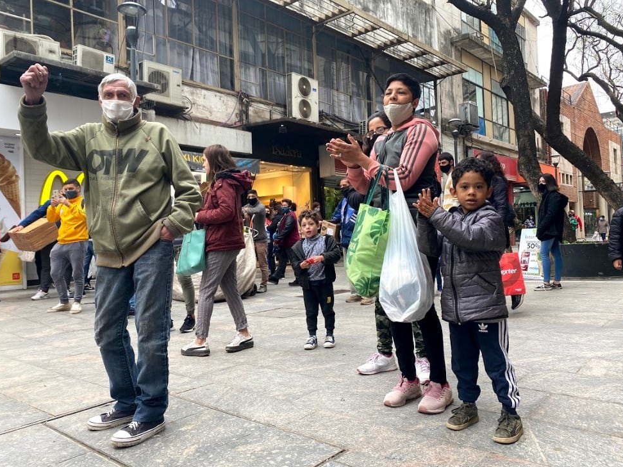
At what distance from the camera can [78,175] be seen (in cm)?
1070

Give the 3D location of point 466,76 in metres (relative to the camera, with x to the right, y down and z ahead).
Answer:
(7.02, -7.12, 23.52)

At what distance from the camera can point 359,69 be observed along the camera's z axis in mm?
18060

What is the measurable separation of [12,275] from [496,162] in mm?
9262

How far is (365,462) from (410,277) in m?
0.92

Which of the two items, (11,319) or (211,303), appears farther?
(11,319)

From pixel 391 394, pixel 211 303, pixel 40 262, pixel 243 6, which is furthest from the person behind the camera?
pixel 243 6

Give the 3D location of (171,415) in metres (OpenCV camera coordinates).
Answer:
(-0.81, 1.05, 2.99)

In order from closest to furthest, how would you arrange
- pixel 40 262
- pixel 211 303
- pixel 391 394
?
pixel 391 394 < pixel 211 303 < pixel 40 262

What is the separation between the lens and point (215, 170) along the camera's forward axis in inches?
185

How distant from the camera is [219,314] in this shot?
678cm

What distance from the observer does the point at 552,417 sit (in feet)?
9.06

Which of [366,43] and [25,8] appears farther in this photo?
[366,43]

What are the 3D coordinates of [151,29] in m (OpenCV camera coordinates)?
(-3.70, -4.71, 12.00)

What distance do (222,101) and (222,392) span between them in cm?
1105

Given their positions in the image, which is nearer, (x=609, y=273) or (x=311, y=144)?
(x=609, y=273)

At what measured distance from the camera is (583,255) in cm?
992

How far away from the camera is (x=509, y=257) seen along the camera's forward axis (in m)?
5.75

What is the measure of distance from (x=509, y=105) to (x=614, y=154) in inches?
994

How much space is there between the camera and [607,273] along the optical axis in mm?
9767

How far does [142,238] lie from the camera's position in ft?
8.97

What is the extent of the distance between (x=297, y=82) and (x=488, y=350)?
1283 cm

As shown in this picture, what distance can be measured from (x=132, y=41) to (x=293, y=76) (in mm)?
5873
